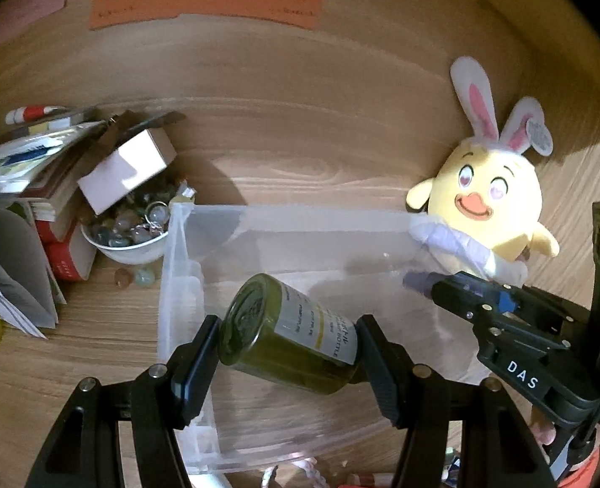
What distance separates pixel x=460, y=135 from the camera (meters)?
0.290 meters.
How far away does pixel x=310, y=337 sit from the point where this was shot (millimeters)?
89 millimeters.
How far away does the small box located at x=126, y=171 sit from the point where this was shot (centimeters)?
15.3 centimeters.
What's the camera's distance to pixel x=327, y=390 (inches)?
3.8 inches.
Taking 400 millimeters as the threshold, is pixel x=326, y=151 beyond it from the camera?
Nope.
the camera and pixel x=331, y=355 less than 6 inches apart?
Yep.
